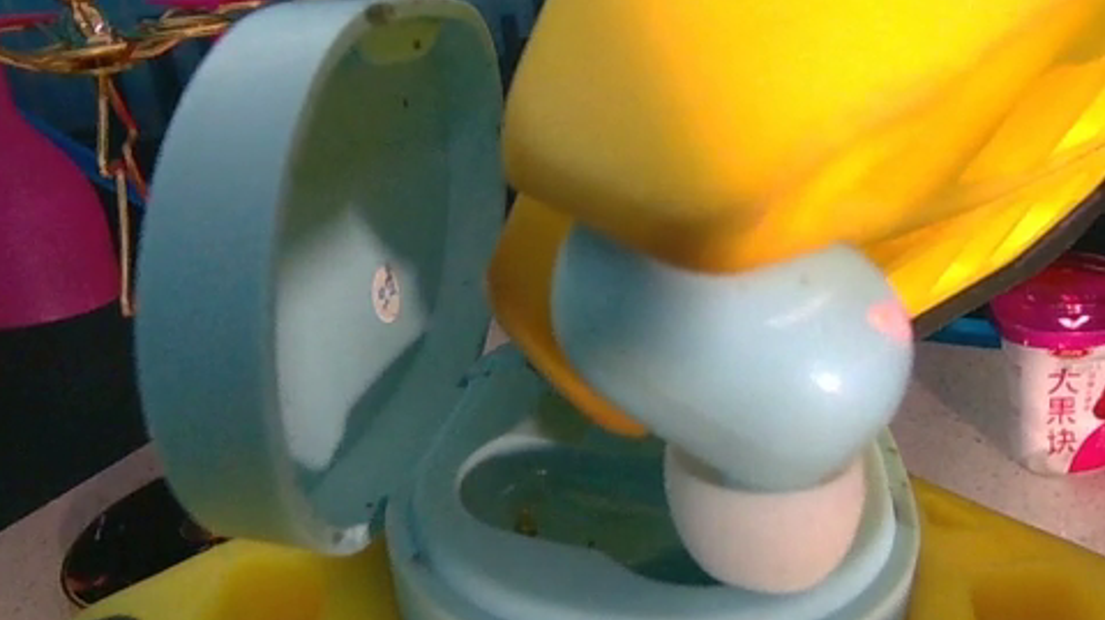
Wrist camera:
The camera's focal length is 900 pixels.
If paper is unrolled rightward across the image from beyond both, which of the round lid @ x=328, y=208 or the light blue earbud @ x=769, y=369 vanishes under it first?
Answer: the round lid
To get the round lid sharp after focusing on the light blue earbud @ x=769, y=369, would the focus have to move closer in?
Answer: no
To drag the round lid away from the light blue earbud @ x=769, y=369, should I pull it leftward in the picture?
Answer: yes
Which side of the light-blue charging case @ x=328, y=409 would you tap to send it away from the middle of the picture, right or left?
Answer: right
